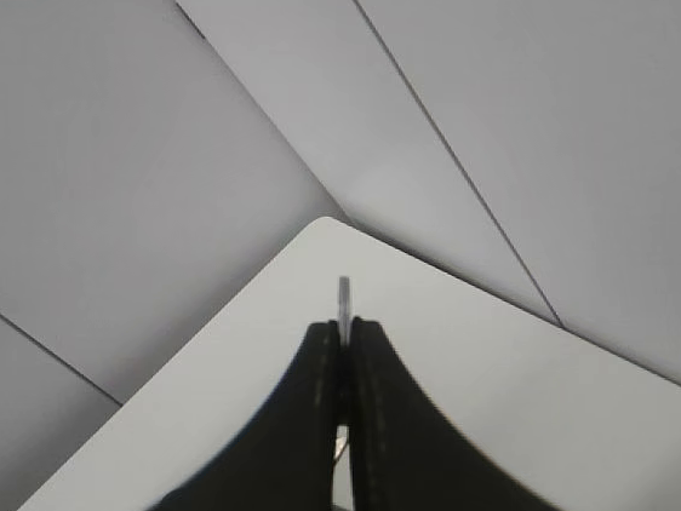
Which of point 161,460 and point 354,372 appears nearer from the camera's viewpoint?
point 354,372

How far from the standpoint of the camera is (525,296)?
423mm

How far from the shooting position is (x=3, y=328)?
0.686m

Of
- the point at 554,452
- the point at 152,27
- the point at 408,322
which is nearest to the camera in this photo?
the point at 554,452

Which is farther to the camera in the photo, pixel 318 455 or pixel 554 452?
pixel 554 452

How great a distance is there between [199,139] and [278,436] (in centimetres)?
65.6

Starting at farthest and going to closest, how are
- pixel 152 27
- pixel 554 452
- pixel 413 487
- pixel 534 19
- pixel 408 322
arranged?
pixel 152 27 > pixel 408 322 > pixel 554 452 > pixel 534 19 > pixel 413 487

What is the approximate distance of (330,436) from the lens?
0.259 ft

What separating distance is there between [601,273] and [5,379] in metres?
0.673

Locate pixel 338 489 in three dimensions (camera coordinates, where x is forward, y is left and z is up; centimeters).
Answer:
(42.8, 0.1, -16.6)

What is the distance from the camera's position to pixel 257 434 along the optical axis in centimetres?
7.9

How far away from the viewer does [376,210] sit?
0.605 metres

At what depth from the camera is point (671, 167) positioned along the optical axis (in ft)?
0.669

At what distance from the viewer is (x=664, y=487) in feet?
0.966

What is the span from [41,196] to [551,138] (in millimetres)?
578

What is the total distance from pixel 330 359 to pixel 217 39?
0.580 m

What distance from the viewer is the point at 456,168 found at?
352 millimetres

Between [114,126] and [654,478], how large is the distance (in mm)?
594

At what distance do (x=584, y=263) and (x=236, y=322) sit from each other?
1.534 ft

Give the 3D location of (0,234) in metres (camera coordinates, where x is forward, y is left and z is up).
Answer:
(0.650, 0.365, 0.023)

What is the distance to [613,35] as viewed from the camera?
179mm

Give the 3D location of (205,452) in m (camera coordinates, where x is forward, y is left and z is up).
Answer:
(0.555, 0.123, -0.180)

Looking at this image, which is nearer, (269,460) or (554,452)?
(269,460)
